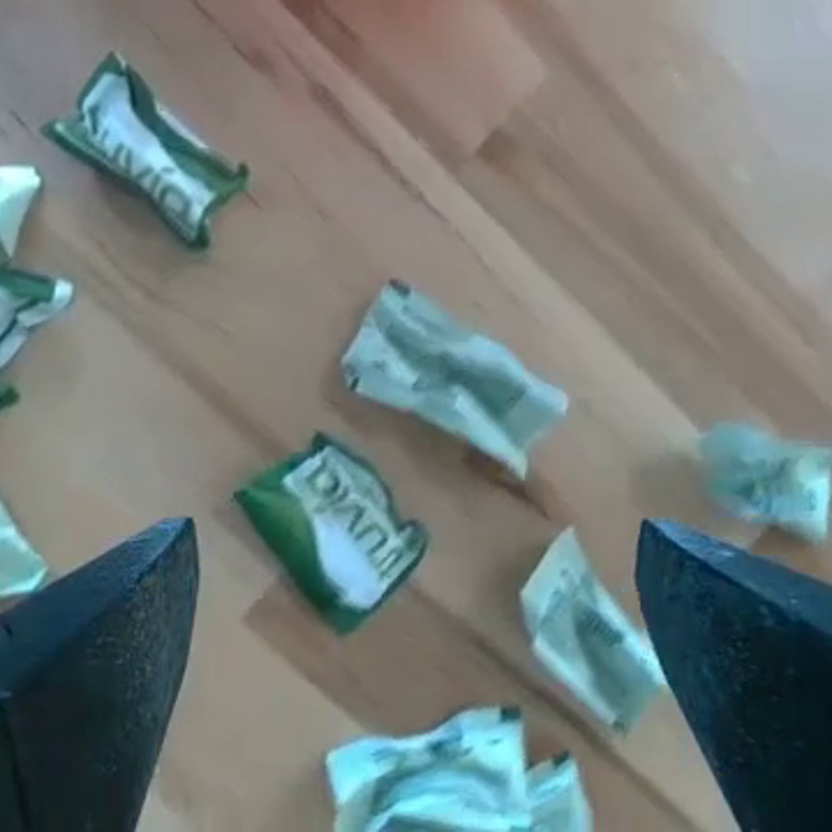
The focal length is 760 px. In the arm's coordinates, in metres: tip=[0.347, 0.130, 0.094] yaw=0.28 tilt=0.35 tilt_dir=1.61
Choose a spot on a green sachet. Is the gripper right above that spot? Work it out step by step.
Green sachet: at (315, 504)
Going straight down, the gripper lands at: (363, 481)
Gap right in the picture ~ -0.013 m
Gap up in the picture ~ -0.006 m
Picture right, in the arm's axes = (cos(yaw), sin(yaw)) = (cos(0.28), sin(0.28)) = (0.961, 0.276)
Picture up, in the arm's axes = (-sin(yaw), cos(yaw)) = (-0.276, 0.961)
Move = gap right * picture right + gap up * picture up = -0.013 * (0.961, 0.276) + (-0.006) * (-0.276, 0.961) = (-0.011, -0.009) m
Goal = tip + move = (0.347, 0.130) + (-0.011, -0.009) = (0.336, 0.121) m
Distance to move = sqrt((-0.011)**2 + (-0.009)**2) = 0.014 m
Lined up (within 0.02 m)? 0.014 < 0.02, so yes
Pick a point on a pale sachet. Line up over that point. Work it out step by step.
Pale sachet: at (428, 368)
Going straight down, the gripper lands at: (363, 481)
Gap right in the picture ~ 0.019 m
Gap up in the picture ~ 0.031 m
Picture right, in the arm's axes = (cos(yaw), sin(yaw)) = (cos(0.28), sin(0.28)) = (0.961, 0.276)
Picture up, in the arm's axes = (-sin(yaw), cos(yaw)) = (-0.276, 0.961)
Move = gap right * picture right + gap up * picture up = 0.019 * (0.961, 0.276) + 0.031 * (-0.276, 0.961) = (0.010, 0.035) m
Goal = tip + move = (0.347, 0.130) + (0.010, 0.035) = (0.357, 0.165) m
Distance to move = sqrt(0.010**2 + 0.035**2) = 0.036 m
Lined up before the move (within 0.02 m)? 0.036 >= 0.02, so no
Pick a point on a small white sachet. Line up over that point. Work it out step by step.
Small white sachet: at (592, 648)
Going straight down, the gripper lands at: (363, 481)
Gap right in the picture ~ 0.067 m
Gap up in the picture ~ -0.049 m
Picture right, in the arm's axes = (cos(yaw), sin(yaw)) = (cos(0.28), sin(0.28)) = (0.961, 0.276)
Picture up, in the arm's axes = (-sin(yaw), cos(yaw)) = (-0.276, 0.961)
Move = gap right * picture right + gap up * picture up = 0.067 * (0.961, 0.276) + (-0.049) * (-0.276, 0.961) = (0.078, -0.029) m
Goal = tip + move = (0.347, 0.130) + (0.078, -0.029) = (0.425, 0.101) m
Distance to move = sqrt(0.078**2 + (-0.029)**2) = 0.083 m
Lined up before the move (within 0.02 m)? 0.083 >= 0.02, so no
